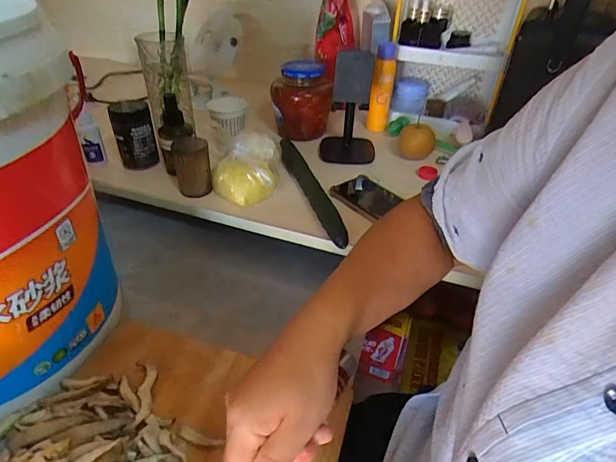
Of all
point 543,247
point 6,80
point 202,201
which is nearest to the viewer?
point 543,247

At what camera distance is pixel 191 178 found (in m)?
0.657

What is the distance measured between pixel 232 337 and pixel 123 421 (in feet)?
0.585

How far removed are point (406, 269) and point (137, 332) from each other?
1.084 ft

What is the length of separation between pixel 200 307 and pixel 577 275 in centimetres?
46.3

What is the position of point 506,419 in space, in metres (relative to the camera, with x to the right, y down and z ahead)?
(0.095, 0.091, 0.191)

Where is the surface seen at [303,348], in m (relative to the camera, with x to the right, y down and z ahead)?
(-0.003, 0.078, 0.263)

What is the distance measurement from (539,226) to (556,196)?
0.058ft

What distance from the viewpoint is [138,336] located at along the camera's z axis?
468 mm

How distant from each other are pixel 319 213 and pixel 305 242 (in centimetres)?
5.2

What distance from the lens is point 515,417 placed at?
0.617 feet

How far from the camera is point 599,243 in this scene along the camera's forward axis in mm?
201

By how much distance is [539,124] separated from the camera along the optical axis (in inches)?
9.54

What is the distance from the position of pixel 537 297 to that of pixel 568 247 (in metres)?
0.033

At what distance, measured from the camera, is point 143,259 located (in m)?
0.603

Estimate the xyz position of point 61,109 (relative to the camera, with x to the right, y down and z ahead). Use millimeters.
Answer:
(-230, -113, 370)

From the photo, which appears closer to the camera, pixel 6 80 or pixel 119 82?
pixel 6 80

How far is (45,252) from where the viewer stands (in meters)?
0.360

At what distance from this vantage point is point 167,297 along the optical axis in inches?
22.00

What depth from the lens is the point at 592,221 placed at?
20.1cm

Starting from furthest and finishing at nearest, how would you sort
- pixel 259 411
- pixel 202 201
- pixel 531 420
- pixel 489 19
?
pixel 489 19 → pixel 202 201 → pixel 259 411 → pixel 531 420

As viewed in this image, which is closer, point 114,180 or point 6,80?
point 6,80

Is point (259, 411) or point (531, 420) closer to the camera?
point (531, 420)
